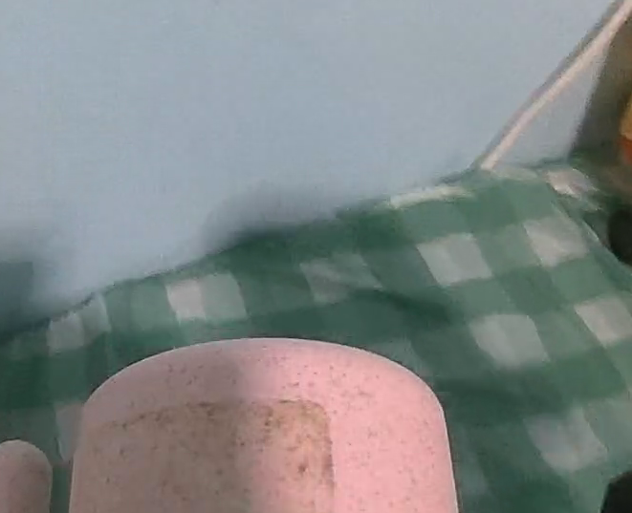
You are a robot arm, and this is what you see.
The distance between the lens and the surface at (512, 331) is 28.5cm.
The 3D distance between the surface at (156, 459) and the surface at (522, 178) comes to 33.2cm.
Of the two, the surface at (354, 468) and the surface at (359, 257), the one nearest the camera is the surface at (354, 468).
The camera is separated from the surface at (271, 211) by 31.0cm.
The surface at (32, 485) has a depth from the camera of 12.1cm.
